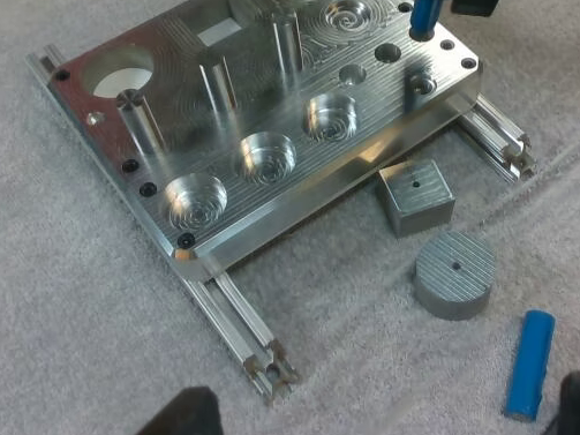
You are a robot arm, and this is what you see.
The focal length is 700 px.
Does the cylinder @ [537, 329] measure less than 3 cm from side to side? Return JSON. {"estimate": true}
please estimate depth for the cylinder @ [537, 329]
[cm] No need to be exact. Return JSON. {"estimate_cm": 42}
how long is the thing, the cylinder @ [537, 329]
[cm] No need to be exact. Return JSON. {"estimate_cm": 7}
